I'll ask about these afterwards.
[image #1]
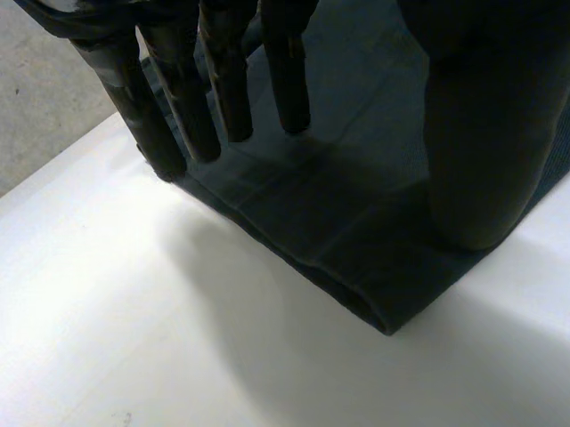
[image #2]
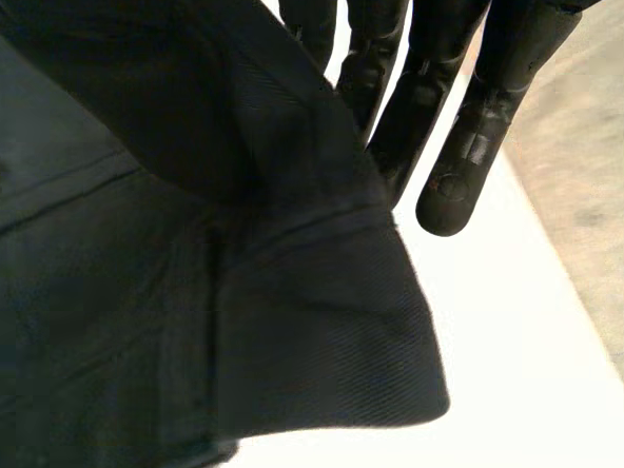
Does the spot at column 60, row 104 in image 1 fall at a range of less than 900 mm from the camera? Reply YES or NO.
YES
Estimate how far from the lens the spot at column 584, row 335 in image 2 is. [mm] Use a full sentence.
Along the camera's viewing axis, the spot at column 584, row 335 in image 2 is 575 mm out.
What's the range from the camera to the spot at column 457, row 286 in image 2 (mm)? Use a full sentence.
The spot at column 457, row 286 in image 2 has a depth from the camera of 470 mm.
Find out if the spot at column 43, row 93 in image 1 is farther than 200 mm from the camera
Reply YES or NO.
YES
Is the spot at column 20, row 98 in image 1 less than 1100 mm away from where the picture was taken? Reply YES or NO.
YES
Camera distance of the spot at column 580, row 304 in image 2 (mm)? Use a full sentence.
From where the picture was taken, the spot at column 580, row 304 in image 2 is about 602 mm away.
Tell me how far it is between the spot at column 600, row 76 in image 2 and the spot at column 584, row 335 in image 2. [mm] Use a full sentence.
Measured in 3D, the distance from the spot at column 600, row 76 in image 2 to the spot at column 584, row 335 in image 2 is 355 mm.
